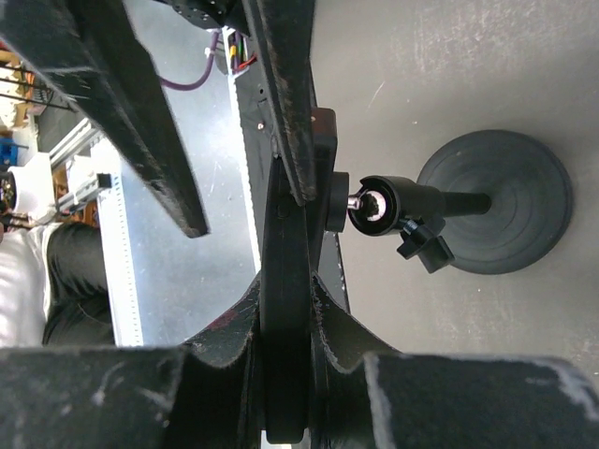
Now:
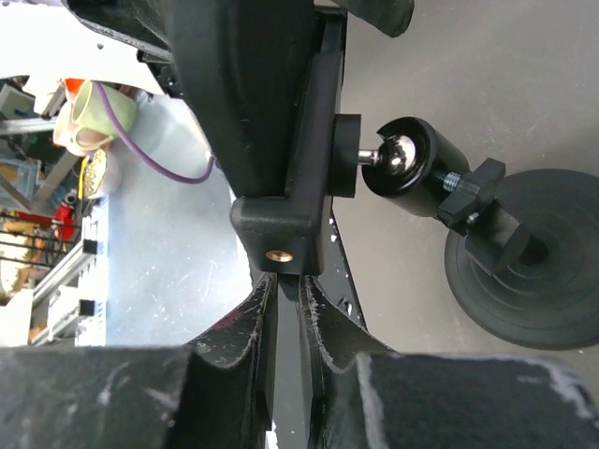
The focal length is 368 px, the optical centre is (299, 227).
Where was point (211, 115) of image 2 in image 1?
moved
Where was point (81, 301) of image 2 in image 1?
[98, 175]
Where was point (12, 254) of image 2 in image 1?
[4, 89]
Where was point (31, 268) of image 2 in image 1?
[27, 104]
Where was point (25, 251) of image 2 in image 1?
[16, 86]
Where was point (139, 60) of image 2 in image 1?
out of view
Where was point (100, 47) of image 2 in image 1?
out of view
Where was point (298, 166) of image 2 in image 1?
moved
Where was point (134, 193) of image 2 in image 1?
hidden
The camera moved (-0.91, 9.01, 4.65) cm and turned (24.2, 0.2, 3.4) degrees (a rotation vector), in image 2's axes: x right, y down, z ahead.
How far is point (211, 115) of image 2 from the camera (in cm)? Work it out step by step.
In image 1: it moved, so can't triangulate
Estimated depth ~ 7.1 cm
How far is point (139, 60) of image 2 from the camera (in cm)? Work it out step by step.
In image 1: out of view, so can't triangulate
Estimated depth ~ 32.8 cm
